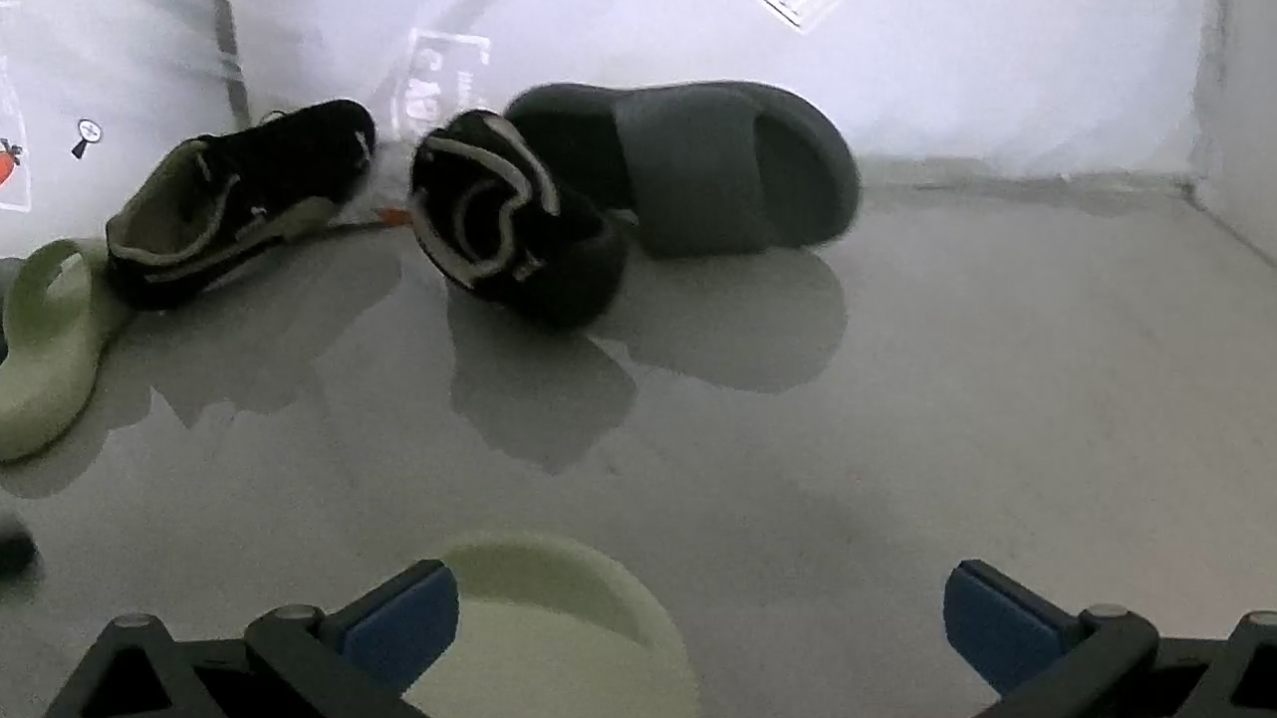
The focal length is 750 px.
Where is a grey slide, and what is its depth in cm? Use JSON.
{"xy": [721, 168], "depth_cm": 43.1}
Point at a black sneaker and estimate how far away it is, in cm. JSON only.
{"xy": [217, 199], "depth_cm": 41.6}
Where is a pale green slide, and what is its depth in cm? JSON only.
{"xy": [566, 667], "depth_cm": 24.4}
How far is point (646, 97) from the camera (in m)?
0.446
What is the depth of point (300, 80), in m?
0.491
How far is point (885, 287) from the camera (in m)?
0.458
